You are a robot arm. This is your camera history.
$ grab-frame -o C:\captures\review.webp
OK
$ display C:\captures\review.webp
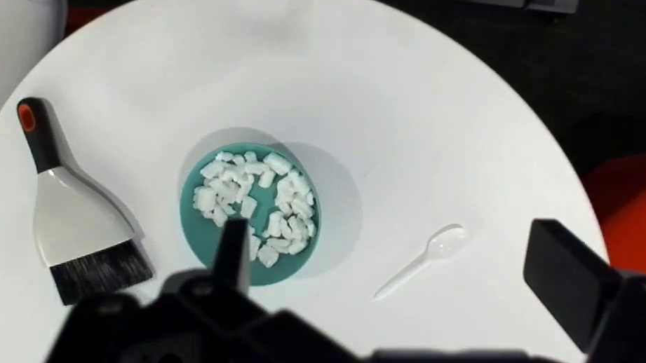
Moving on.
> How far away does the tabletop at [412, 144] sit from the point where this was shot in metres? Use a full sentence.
Along the camera's viewing axis, the tabletop at [412, 144] is 0.623 m out.
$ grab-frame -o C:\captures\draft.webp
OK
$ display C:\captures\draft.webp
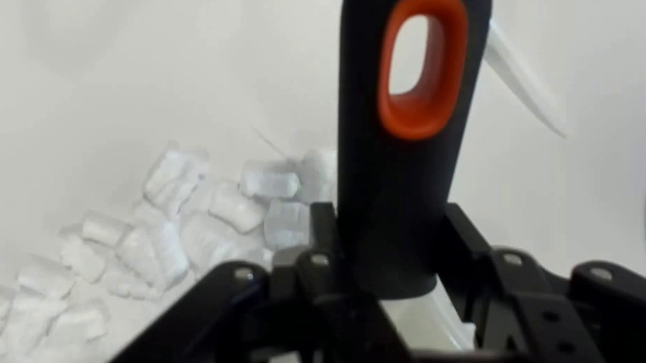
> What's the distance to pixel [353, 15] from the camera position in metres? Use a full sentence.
Pixel [353, 15] appears at a camera distance of 0.113 m.
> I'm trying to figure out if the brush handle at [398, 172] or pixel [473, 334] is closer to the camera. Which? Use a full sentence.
Of the brush handle at [398, 172] and pixel [473, 334], nearest the camera position is the brush handle at [398, 172].
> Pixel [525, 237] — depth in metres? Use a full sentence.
Pixel [525, 237] sits 0.302 m from the camera.
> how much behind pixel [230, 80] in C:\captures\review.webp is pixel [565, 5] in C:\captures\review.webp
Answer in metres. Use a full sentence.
Along the depth axis, pixel [565, 5] in C:\captures\review.webp lies beyond pixel [230, 80] in C:\captures\review.webp by 0.631 m.
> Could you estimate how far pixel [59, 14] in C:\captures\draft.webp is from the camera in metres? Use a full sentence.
Seen from the camera, pixel [59, 14] in C:\captures\draft.webp lies at a depth of 0.264 m.
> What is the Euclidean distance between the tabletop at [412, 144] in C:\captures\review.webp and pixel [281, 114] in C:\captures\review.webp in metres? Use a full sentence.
The straight-line distance between the tabletop at [412, 144] in C:\captures\review.webp and pixel [281, 114] in C:\captures\review.webp is 0.161 m.
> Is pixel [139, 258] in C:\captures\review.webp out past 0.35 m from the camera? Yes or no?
Yes
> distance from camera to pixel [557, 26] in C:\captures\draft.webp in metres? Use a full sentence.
The picture puts pixel [557, 26] in C:\captures\draft.webp at a depth of 0.300 m.
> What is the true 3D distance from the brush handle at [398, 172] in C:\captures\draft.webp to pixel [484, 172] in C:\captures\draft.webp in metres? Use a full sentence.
The estimated distance from pixel [484, 172] in C:\captures\draft.webp to the brush handle at [398, 172] in C:\captures\draft.webp is 0.178 m.
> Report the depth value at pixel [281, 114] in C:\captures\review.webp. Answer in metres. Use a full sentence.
Pixel [281, 114] in C:\captures\review.webp has a depth from the camera of 0.629 m.
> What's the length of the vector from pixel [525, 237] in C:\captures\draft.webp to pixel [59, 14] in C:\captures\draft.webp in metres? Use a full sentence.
Measured point to point, pixel [525, 237] in C:\captures\draft.webp and pixel [59, 14] in C:\captures\draft.webp are 0.284 m apart.
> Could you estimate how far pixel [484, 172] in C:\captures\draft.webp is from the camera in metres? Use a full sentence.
The camera is separated from pixel [484, 172] in C:\captures\draft.webp by 0.298 m.
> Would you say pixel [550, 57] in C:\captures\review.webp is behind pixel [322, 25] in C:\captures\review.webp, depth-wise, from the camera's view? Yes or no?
Yes
